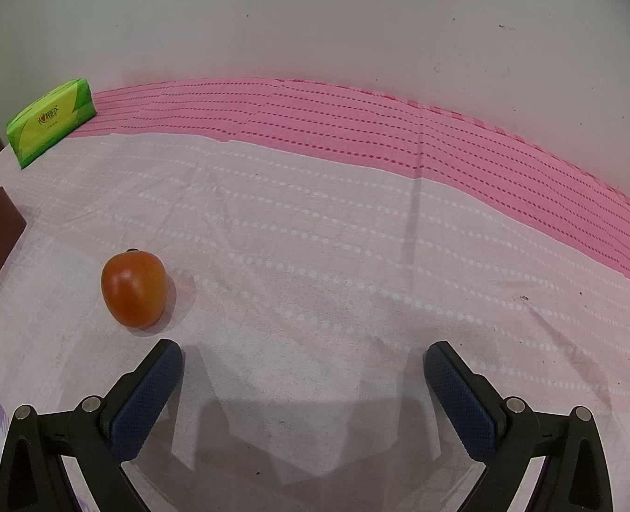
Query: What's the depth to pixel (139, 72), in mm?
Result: 314 millimeters
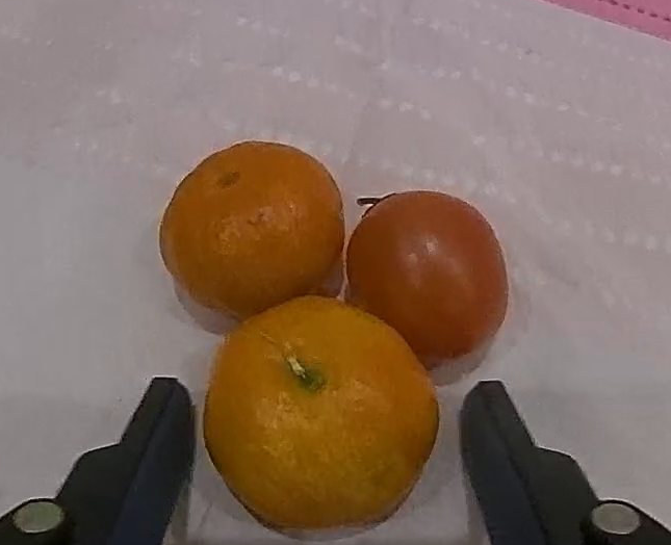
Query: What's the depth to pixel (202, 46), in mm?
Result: 188 millimeters
